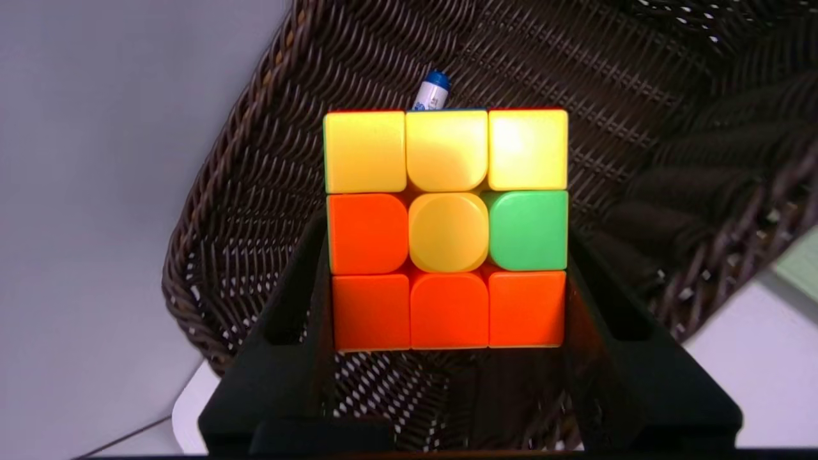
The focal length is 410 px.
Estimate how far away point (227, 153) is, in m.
0.197
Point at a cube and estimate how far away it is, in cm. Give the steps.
Location: (447, 230)
Opposite edges: (408, 232), (489, 232)
Size in pixels = 489 - 408 = 81 px
Actual size ≈ 2.1 cm
Distance = focal length × actual size / size in pixels = 410 × 2.1 / 81 = 10.6 cm
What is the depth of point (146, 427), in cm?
38.1
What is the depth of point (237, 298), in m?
0.236
